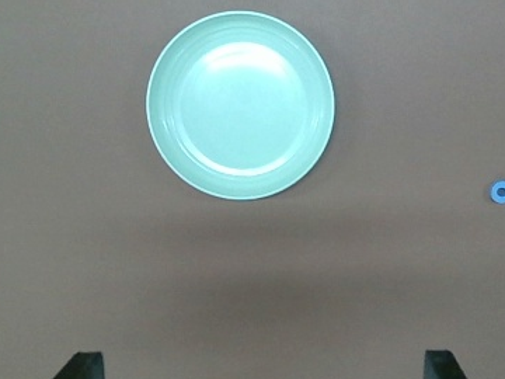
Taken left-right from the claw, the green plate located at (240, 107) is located 2.2 inches left.
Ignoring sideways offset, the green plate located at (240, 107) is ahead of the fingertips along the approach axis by 17.1 inches.
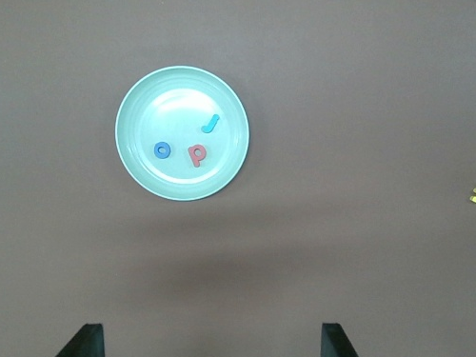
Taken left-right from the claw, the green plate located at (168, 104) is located 3.7 inches left.
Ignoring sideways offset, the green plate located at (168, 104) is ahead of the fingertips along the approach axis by 16.0 inches.
